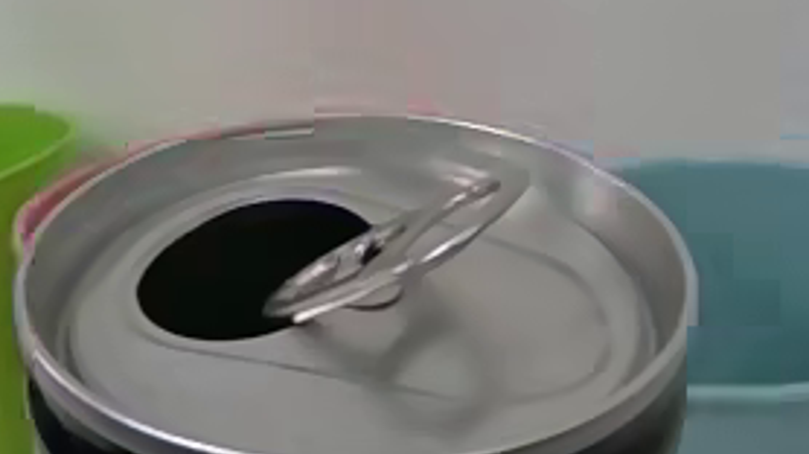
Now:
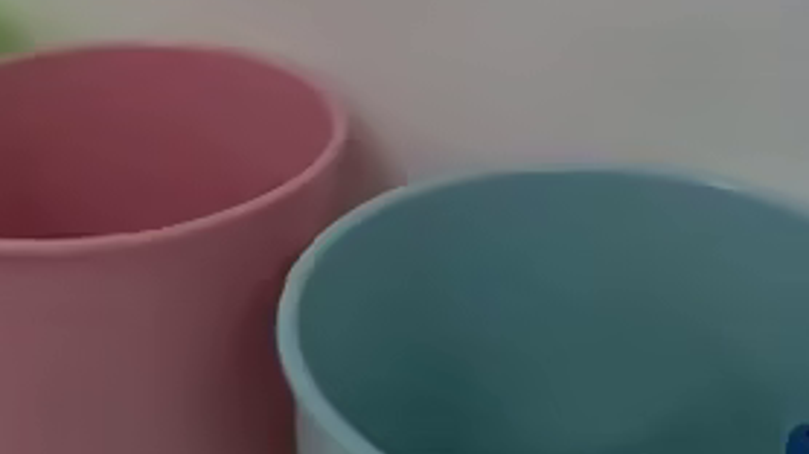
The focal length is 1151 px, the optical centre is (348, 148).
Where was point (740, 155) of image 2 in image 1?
[768, 129]
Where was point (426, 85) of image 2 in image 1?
[490, 121]
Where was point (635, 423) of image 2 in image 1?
[716, 374]
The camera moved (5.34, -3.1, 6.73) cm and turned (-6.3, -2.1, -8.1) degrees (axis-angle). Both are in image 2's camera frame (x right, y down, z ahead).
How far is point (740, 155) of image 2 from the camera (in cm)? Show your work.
In image 1: (768, 129)
Lens distortion: small
With the camera's turn undone = (768, 129) rotated by (6.3, 2.1, 8.1) degrees = (826, 65)
Disparity in y = 65 - 155 = -90 px
Pixels from centre = 65 - 148 = -83 px
Depth = (focal length × move down - pixels from centre × move ahead) / disparity = (1151 × (-3.1) - (-83) × 6.73) / (-90) = (-3568.1 - (-558.59)) / (-90) = -3009.51 / (-90) = 33.4 cm
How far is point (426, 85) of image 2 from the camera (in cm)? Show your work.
In image 1: (490, 121)
Lens distortion: small
With the camera's turn undone = (490, 121) rotated by (6.3, 2.1, 8.1) degrees = (546, 17)
Disparity in x = 546 - 426 = 120 px
Pixels from centre = 546 - 348 = 198 px
Depth = (focal length × move right - pixels from centre × move ahead) / disparity = (1151 × 5.34 - 198 × 6.73) / 120 = (6146.34 - 1332.54) / 120 = 4813.8 / 120 = 40.1 cm
